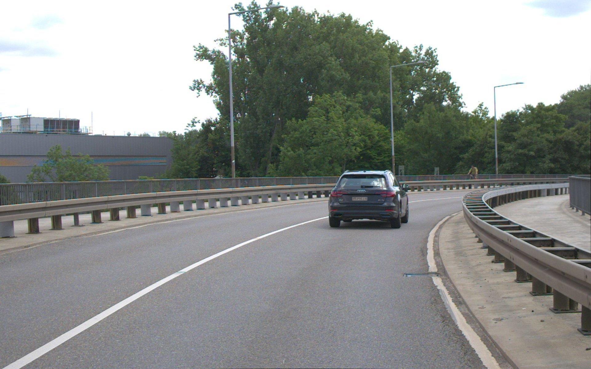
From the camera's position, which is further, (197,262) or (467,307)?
(197,262)

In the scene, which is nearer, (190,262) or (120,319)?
(120,319)

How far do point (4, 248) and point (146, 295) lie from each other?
22.9ft

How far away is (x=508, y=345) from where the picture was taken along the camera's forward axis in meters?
8.85

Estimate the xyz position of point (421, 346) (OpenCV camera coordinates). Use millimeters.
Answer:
(1127, 1449, 9266)

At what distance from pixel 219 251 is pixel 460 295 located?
6.98 meters

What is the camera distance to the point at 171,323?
1037 centimetres

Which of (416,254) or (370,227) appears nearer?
(416,254)

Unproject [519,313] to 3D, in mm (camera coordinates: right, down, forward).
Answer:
(2245, 1310, 10486)

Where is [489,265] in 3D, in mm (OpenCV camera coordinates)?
(2866, 1236, 15404)

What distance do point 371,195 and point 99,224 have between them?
259 inches

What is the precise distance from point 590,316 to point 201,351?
10.7 feet

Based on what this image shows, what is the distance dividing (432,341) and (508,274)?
468cm

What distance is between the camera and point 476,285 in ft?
43.3

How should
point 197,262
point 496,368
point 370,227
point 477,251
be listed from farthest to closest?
point 370,227 > point 477,251 > point 197,262 > point 496,368

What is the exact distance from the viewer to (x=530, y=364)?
7.94m

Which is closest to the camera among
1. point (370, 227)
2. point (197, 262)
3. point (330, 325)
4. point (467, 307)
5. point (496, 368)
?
point (496, 368)

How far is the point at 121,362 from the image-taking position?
8.18 m

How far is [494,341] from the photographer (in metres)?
9.25

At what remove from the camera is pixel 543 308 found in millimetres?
10719

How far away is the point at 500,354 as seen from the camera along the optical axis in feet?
28.4

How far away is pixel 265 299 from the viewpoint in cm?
1218

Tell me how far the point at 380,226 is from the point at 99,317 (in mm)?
16748
